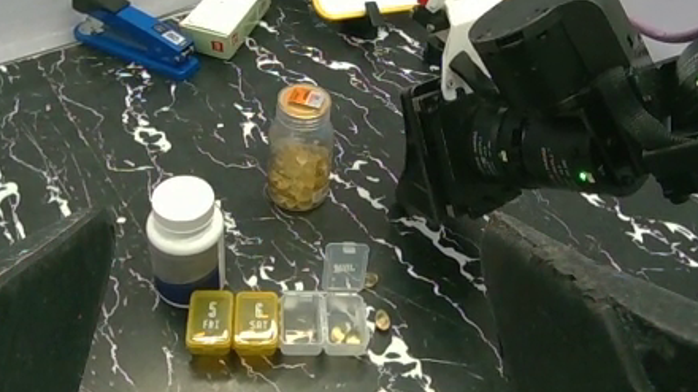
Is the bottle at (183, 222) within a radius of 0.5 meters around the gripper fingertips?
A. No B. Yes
B.
